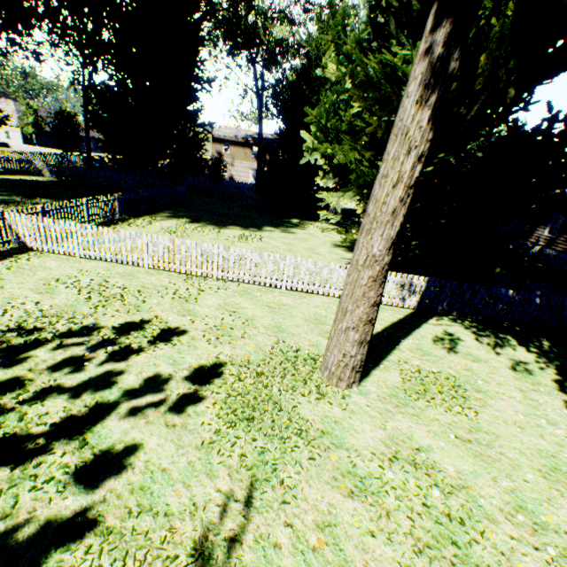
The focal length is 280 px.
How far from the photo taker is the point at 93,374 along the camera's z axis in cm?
543

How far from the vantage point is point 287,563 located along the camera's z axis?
324cm

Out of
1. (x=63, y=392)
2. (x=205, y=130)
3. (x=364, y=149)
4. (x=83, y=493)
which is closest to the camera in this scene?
(x=83, y=493)

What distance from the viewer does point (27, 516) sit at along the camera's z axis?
331cm

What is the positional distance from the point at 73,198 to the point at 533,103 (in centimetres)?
2612

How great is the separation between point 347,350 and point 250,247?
9913mm

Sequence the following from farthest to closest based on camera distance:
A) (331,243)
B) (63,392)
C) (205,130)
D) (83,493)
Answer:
(205,130) → (331,243) → (63,392) → (83,493)

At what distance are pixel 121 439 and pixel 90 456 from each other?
0.41 metres

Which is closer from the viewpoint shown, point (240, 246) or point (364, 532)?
point (364, 532)

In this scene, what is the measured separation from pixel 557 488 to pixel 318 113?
1192cm

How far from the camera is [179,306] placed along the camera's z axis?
26.9 ft

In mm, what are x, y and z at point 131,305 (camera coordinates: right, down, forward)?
(-4208, 601, 7852)

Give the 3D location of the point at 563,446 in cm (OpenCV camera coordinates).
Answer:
(537, 312, 543)

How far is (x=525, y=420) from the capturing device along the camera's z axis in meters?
5.93

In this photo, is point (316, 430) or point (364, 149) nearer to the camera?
point (316, 430)

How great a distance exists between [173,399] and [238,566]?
8.90 feet

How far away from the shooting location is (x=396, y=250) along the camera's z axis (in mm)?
12148

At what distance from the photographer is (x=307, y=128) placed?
2277 cm

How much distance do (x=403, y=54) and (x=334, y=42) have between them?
2553 mm

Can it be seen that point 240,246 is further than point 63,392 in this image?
Yes

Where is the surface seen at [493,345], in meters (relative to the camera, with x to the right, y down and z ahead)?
(6.43, 1.91, 8.66)

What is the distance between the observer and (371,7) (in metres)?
8.93

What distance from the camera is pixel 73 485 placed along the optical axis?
12.1 ft
